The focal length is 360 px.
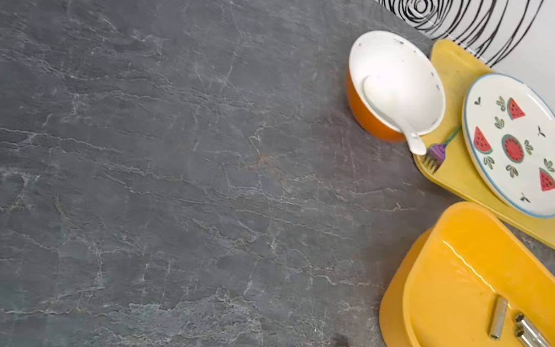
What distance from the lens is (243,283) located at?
0.301m

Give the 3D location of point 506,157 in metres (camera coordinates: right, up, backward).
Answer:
(0.309, 0.022, -0.439)

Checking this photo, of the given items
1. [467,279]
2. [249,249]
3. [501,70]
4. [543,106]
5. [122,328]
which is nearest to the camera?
[122,328]

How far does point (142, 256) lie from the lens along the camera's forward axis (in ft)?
0.964

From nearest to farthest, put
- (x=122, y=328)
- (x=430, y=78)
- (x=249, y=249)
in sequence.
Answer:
1. (x=122, y=328)
2. (x=249, y=249)
3. (x=430, y=78)

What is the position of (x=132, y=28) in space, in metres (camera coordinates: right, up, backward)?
(-0.125, 0.119, -0.380)

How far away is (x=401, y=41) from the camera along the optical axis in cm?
39.6

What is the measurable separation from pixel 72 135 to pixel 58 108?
2.4 cm

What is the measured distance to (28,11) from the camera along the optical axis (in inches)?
14.19

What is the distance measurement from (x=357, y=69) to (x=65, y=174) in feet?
0.914

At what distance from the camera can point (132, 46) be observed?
1.218ft

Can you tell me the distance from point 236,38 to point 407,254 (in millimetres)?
272

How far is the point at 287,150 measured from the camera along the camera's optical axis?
1.205ft

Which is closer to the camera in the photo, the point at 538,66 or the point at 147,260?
the point at 147,260

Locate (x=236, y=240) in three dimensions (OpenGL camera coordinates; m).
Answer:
(-0.033, -0.056, -0.316)

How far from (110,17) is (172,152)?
13.3 cm

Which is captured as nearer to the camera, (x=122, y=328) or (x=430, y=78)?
(x=122, y=328)

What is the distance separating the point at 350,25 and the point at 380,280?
0.997 feet

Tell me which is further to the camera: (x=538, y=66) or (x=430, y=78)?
(x=538, y=66)

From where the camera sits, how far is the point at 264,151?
1.181 ft

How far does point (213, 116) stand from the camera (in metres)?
0.362

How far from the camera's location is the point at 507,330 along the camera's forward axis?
0.339 meters

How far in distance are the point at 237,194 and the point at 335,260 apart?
0.107m
